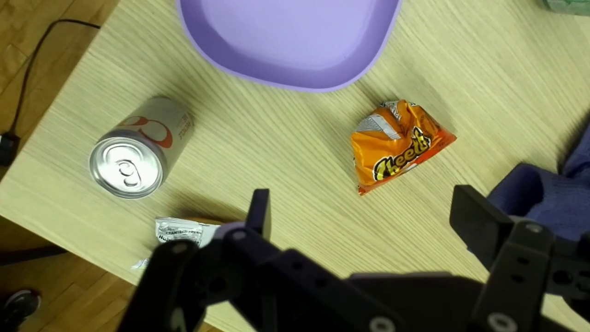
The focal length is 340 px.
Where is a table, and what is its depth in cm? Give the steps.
Position in the image: (277, 161)
Endpoints: (27, 142), (566, 142)
Size in pixels = 566 - 27 = 539 px
Actual size ≈ 58.4 cm
Distance from the camera = focal length × actual size / size in pixels = 340 × 58.4 / 539 = 36.8 cm
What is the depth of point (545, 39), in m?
0.326
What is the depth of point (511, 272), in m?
0.089
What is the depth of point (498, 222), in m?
0.126
